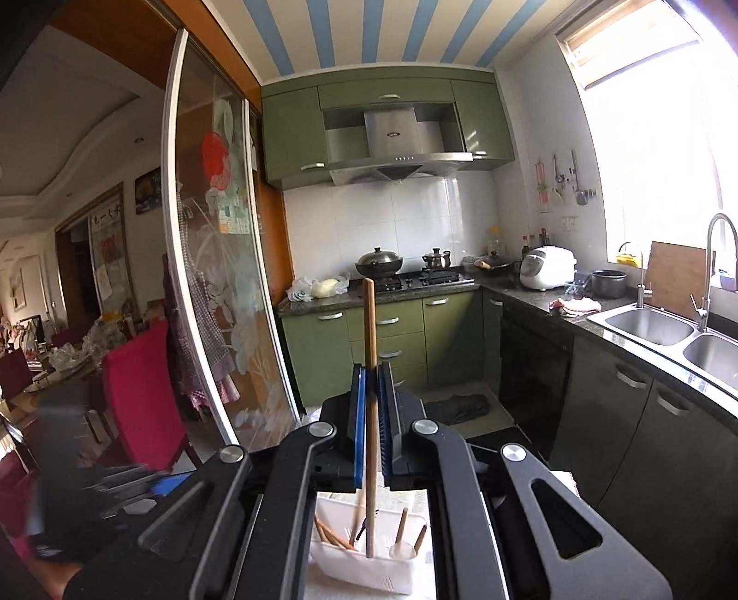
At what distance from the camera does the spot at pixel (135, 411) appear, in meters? 0.705
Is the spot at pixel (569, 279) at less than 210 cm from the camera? yes
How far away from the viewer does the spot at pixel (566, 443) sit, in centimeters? 85.2
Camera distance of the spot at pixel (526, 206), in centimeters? 166.8
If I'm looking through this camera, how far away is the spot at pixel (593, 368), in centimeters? 72.0
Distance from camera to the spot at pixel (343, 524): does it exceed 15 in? no
